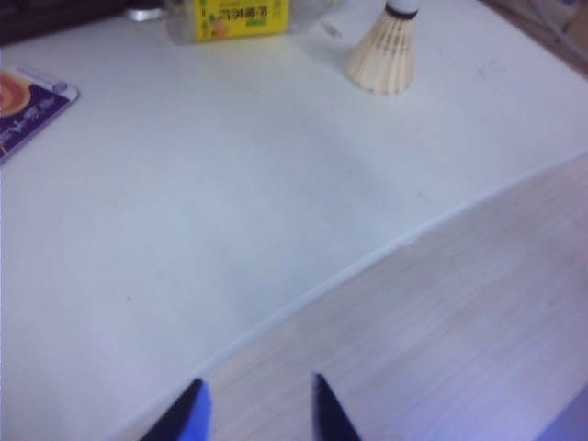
To get farther from the shuttlecock at (380, 66), which way should the gripper slide sideways in the camera's view, left or right? left
Which side of the shuttlecock at (380, 66) is its near side to the gripper, left or right, as the camera sees it? left
If the camera turned away from the black keyboard at (23, 17) by mistake, from which edge of the view would the black keyboard at (23, 17) leave, left or right? left
